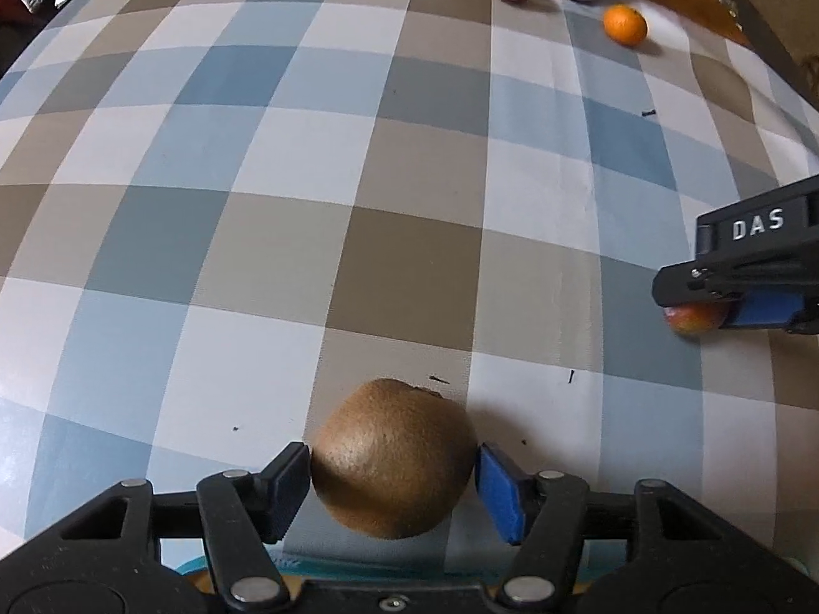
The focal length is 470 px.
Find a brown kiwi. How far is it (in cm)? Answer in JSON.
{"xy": [392, 459], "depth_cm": 13.3}
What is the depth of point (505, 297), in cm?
21.3
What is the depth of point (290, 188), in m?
0.22
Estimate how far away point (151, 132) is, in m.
0.23
